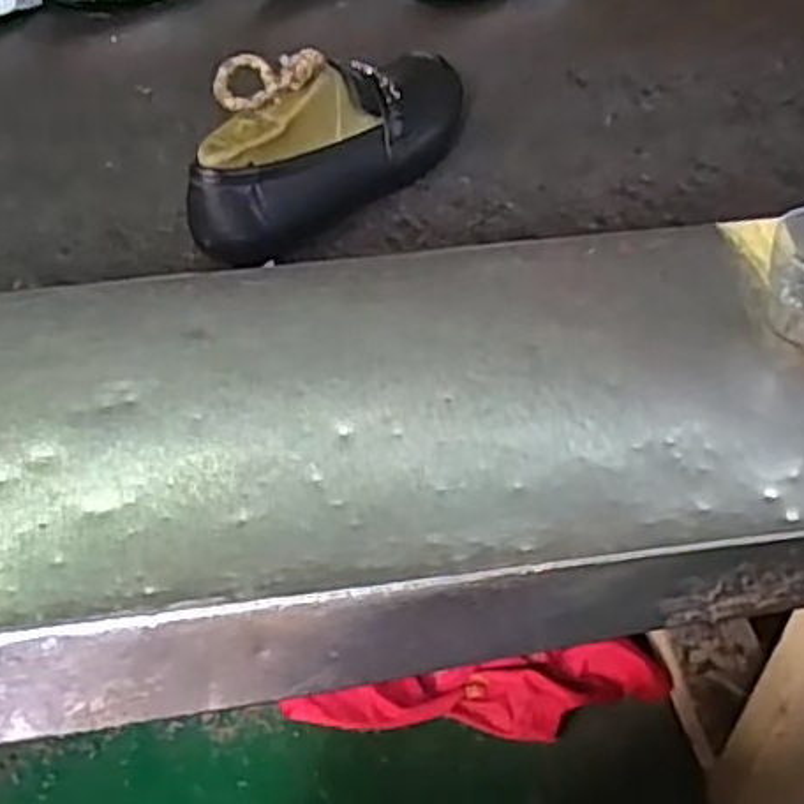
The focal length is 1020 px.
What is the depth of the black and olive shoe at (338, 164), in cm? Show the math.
Edges: (196, 149), (451, 149)
Physical size across the view ≈ 16.4 cm
Size in the image = 451 - 196 = 255 px
Depth = focal length * physical size / size in the image = 1020 * 16.4 / 255 = 65.6 cm
